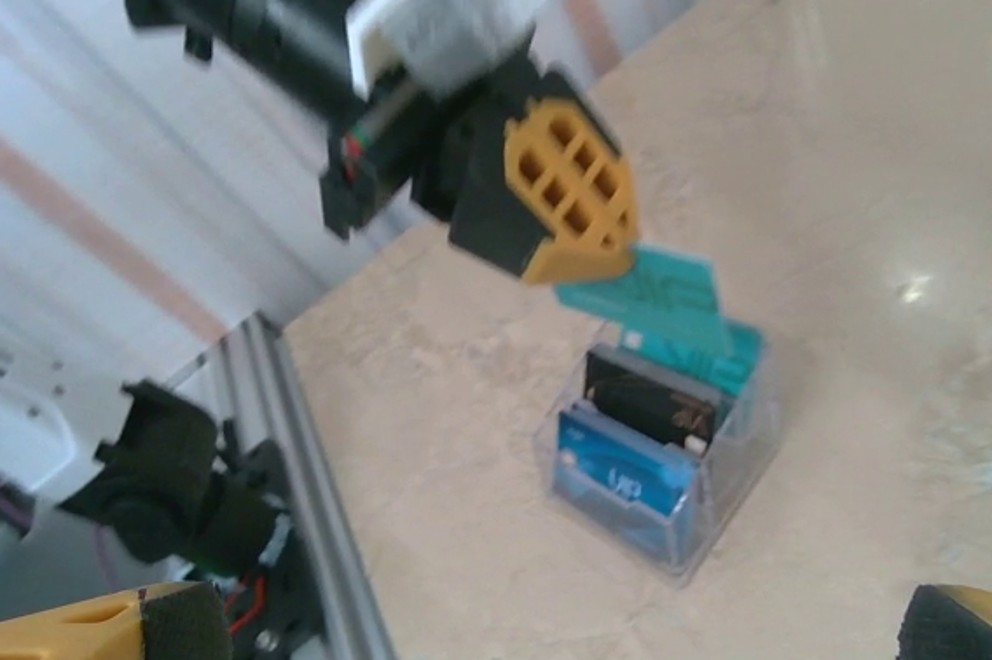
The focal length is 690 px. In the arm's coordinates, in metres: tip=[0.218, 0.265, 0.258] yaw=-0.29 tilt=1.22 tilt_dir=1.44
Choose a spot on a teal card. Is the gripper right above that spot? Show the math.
Teal card: pixel (655, 294)
Spot straight below the gripper: below the image
Error right in the image ≈ -0.003 m
Error up in the image ≈ 0.156 m
Image right, in the arm's axes = (cos(yaw), sin(yaw)) = (cos(-0.29), sin(-0.29)) = (0.958, -0.286)
Image up, in the arm's axes = (-sin(yaw), cos(yaw)) = (0.286, 0.958)
Move = error right × image right + error up × image up = -0.003 × (0.958, -0.286) + 0.156 × (0.286, 0.958) = (0.042, 0.150) m
New position = tip + move = (0.218, 0.265) + (0.042, 0.150) = (0.260, 0.415) m
Distance to move = √(0.042² + 0.150²) = 0.156 m
Lined up (within 0.02 m)? 0.156 ≥ 0.02, so no
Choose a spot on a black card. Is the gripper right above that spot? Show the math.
Black card: pixel (650, 398)
Spot straight below the gripper: below the image
Error right in the image ≈ -0.037 m
Error up in the image ≈ 0.189 m
Image right, in the arm's axes = (cos(yaw), sin(yaw)) = (cos(-0.29), sin(-0.29)) = (0.958, -0.286)
Image up, in the arm's axes = (-sin(yaw), cos(yaw)) = (0.286, 0.958)
Move = error right × image right + error up × image up = -0.037 × (0.958, -0.286) + 0.189 × (0.286, 0.958) = (0.019, 0.192) m
New position = tip + move = (0.218, 0.265) + (0.019, 0.192) = (0.237, 0.457) m
Distance to move = √(0.019² + 0.192²) = 0.193 m
Lined up (within 0.02 m)? 0.193 ≥ 0.02, so no
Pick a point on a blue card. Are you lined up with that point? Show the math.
Blue card: pixel (612, 467)
Spot straight below the gripper: below the image
Error right in the image ≈ -0.066 m
Error up in the image ≈ 0.166 m
Image right, in the arm's axes = (cos(yaw), sin(yaw)) = (cos(-0.29), sin(-0.29)) = (0.958, -0.286)
Image up, in the arm's axes = (-sin(yaw), cos(yaw)) = (0.286, 0.958)
Move = error right × image right + error up × image up = -0.066 × (0.958, -0.286) + 0.166 × (0.286, 0.958) = (-0.016, 0.178) m
New position = tip + move = (0.218, 0.265) + (-0.016, 0.178) = (0.202, 0.443) m
Distance to move = √((-0.016)² + 0.178²) = 0.179 m
Lined up (within 0.02 m)? 0.179 ≥ 0.02, so no
